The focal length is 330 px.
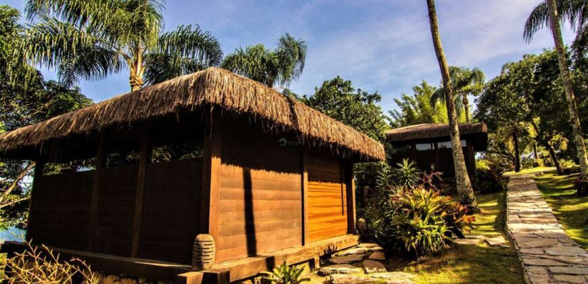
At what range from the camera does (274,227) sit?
507 centimetres

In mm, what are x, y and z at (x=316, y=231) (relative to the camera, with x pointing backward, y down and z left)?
(-6285, 1725, -436)

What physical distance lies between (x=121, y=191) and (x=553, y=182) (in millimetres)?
15809

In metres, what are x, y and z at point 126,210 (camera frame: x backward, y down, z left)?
(-4.88, 1.02, 2.51)

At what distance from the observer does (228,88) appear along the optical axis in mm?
3707

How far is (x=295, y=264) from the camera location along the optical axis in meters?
5.27

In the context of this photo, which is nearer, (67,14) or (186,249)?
(186,249)

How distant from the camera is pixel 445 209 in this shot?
232 inches

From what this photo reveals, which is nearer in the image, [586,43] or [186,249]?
[186,249]

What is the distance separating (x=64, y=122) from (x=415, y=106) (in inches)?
949

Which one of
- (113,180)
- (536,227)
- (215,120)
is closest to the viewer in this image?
(215,120)

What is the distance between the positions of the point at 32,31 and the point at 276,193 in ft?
27.4

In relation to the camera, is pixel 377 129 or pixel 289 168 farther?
pixel 377 129

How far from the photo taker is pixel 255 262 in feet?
14.0

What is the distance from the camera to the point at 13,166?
1057 cm

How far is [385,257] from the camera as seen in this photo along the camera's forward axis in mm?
5762

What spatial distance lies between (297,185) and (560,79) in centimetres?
1385

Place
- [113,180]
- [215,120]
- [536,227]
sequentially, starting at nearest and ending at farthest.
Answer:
[215,120]
[113,180]
[536,227]

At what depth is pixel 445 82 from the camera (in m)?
9.13

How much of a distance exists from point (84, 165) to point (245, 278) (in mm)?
9007

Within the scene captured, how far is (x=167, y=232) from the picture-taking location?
169 inches

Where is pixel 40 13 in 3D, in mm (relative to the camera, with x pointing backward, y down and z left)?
(-8648, -3412, 6726)

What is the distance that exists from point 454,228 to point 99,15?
10.2 meters
